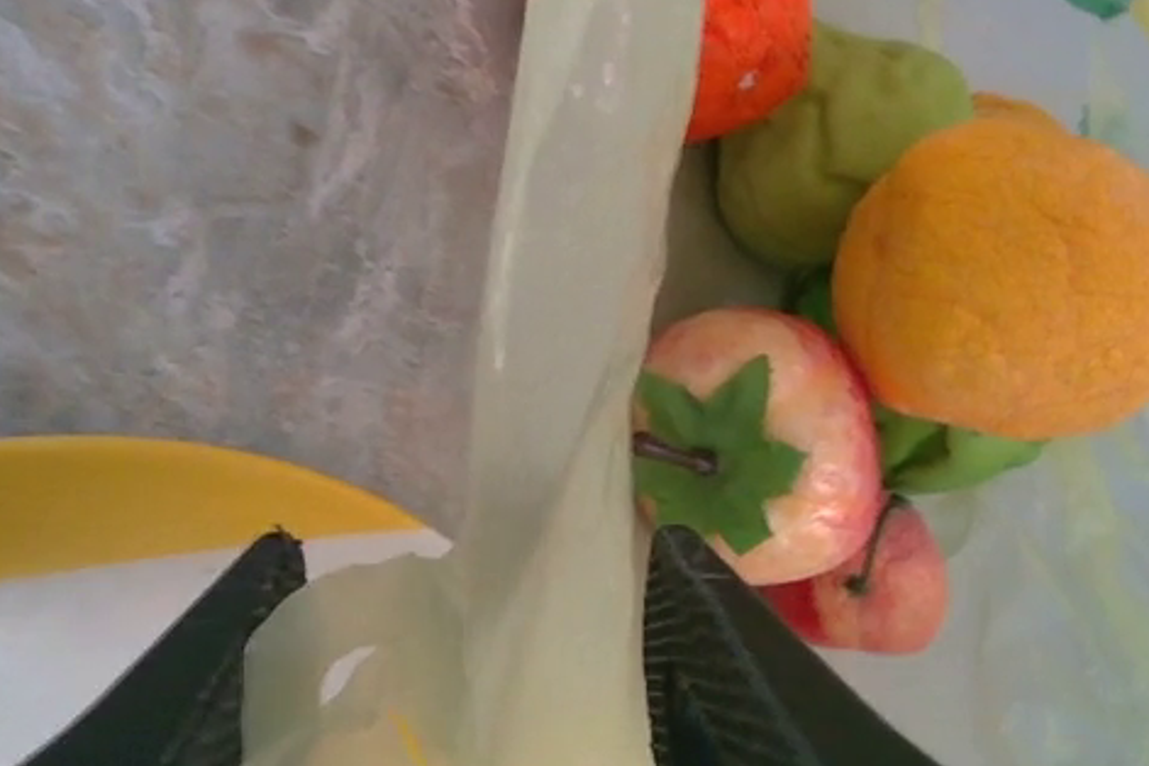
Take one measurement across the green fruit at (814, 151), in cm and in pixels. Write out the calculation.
Real span ≈ 6.2 cm
Edge pixels: (735, 234), (916, 47)
Apparent span = √((916 - 735)² + (234 - 47)²) = 260 px
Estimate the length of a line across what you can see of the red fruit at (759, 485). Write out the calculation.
Real span ≈ 5.6 cm
Edge pixels: (740, 310), (770, 582)
Apparent span = √((770 - 740)² + (582 - 310)²) = 274 px
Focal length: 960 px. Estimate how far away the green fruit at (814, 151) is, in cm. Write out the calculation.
Distance from the camera = focal length × real span / apparent span = 960 × 6.2 / 260 = 22.9 cm
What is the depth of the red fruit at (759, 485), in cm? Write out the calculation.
Distance from the camera = focal length × real span / apparent span = 960 × 5.6 / 274 = 19.6 cm
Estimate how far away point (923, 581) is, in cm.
23.0
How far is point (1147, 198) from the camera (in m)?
0.173
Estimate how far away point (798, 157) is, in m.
0.224
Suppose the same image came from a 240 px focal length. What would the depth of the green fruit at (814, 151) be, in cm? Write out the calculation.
Distance from the camera = focal length × real span / apparent span = 240 × 6.2 / 260 = 5.7 cm
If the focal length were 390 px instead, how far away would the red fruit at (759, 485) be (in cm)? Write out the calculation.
Distance from the camera = focal length × real span / apparent span = 390 × 5.6 / 274 = 8.0 cm
